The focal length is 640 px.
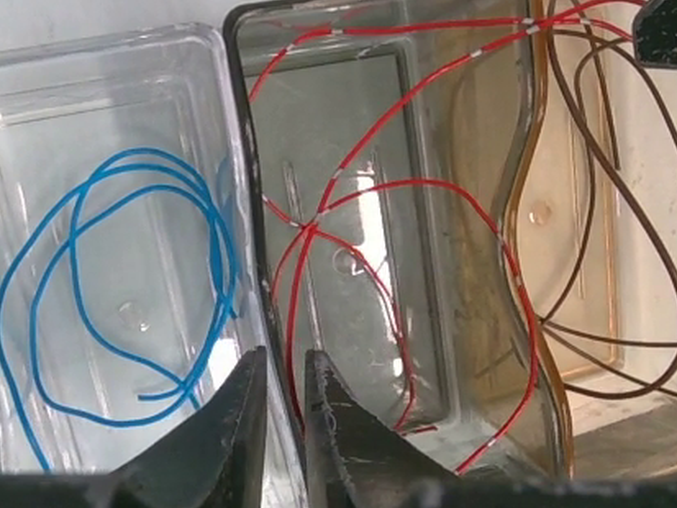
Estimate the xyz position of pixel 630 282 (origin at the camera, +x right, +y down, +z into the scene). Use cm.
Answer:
(12.1, 1.2, 27.5)

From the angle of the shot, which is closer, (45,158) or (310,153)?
(45,158)

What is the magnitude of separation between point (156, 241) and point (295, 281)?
51 mm

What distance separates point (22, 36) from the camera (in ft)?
0.63

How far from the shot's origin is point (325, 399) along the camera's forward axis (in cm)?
11.0

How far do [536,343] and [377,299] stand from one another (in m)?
0.06

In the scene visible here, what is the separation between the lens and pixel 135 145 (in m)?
0.20

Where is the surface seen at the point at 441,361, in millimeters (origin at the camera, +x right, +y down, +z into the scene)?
(40, 42, 251)

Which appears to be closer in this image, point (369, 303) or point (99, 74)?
point (99, 74)

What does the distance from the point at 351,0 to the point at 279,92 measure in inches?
2.62

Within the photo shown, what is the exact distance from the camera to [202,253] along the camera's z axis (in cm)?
21.6

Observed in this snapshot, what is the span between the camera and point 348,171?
0.23 meters

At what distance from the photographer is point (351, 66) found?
0.23m

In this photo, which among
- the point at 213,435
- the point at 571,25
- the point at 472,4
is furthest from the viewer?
the point at 571,25

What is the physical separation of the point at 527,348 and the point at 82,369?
0.15 metres

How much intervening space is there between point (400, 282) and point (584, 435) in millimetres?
101

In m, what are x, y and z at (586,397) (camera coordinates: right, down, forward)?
(0.104, 0.061, 0.274)

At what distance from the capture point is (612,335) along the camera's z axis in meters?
0.28

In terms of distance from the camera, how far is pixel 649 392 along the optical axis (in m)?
0.28

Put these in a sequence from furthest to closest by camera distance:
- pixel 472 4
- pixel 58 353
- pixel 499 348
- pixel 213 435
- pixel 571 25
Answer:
pixel 571 25 > pixel 499 348 > pixel 58 353 > pixel 472 4 > pixel 213 435

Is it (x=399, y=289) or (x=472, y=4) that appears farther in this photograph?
(x=399, y=289)

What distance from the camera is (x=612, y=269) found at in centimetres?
27.1

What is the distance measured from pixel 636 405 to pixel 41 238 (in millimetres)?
246
